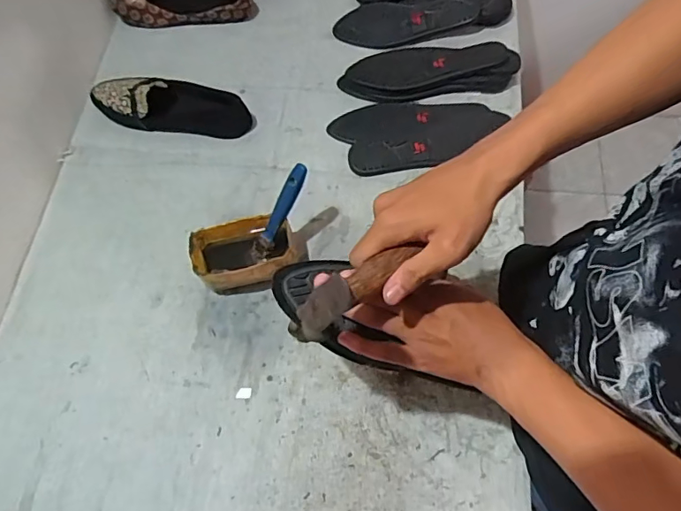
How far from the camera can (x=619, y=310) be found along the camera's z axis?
0.306 meters

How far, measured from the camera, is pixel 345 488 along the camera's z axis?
56.8 cm

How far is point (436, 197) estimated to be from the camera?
37.1 cm

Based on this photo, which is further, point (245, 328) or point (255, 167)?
point (255, 167)

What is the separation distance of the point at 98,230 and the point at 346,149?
1.225ft

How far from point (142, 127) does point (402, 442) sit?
60.0cm

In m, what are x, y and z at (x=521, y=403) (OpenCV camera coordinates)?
(0.139, 0.113, 0.372)

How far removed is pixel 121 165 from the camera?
78.3cm

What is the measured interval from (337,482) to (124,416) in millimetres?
273

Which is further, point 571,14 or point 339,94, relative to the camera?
point 571,14

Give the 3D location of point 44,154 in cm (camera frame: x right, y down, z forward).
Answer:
(-43.9, -15.1, 77.9)

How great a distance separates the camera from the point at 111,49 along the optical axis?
887mm

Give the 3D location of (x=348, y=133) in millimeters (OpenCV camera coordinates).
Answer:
(13, -187, 765)

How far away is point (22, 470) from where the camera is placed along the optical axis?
0.615m

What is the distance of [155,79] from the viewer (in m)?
0.804

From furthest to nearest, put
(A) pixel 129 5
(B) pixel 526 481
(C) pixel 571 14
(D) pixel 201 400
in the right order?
(C) pixel 571 14 → (A) pixel 129 5 → (D) pixel 201 400 → (B) pixel 526 481

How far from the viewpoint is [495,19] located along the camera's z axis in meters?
0.809

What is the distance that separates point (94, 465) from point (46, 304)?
23.2 cm

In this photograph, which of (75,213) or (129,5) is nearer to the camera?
(75,213)

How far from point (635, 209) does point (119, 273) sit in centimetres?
63.4

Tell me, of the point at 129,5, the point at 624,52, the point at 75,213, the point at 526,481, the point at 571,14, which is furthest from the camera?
the point at 571,14

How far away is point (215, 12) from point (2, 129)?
1.232ft

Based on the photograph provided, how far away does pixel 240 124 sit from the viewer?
2.515ft
